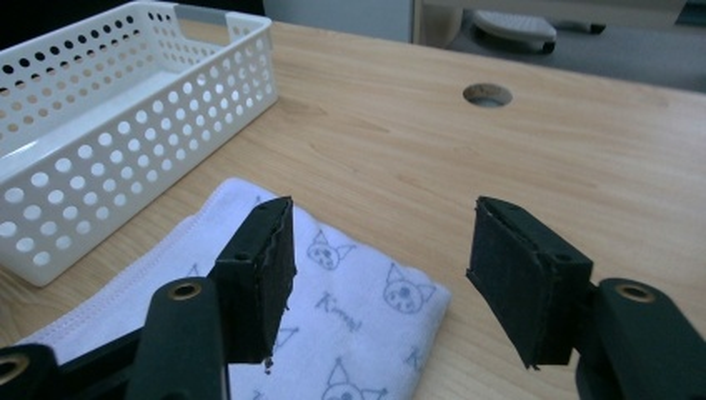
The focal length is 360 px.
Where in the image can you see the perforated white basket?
[125,107]

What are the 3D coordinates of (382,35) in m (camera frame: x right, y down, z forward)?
(0.122, -0.667, 1.472)

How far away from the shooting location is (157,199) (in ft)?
0.984

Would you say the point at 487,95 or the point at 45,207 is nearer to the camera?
the point at 45,207

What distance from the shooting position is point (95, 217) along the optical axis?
256 millimetres

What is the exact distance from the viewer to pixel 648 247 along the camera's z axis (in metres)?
0.234

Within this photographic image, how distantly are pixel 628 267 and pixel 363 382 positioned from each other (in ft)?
0.599

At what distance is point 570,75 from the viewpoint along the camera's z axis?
0.394m

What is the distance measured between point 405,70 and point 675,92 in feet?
0.889

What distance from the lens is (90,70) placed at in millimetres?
396

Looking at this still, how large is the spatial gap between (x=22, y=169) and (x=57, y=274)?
82 mm

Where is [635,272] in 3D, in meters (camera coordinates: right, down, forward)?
(0.175, 0.045, 0.222)

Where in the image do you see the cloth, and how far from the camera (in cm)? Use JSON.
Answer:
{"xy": [333, 317], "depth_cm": 18.6}

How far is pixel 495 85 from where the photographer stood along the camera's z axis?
0.389 m

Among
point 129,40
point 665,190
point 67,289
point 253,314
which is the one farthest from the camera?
point 129,40

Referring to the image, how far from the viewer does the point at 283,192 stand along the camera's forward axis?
0.967ft

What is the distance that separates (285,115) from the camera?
1.233 ft

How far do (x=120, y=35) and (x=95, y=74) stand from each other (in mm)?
53

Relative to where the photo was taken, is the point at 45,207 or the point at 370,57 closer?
the point at 45,207
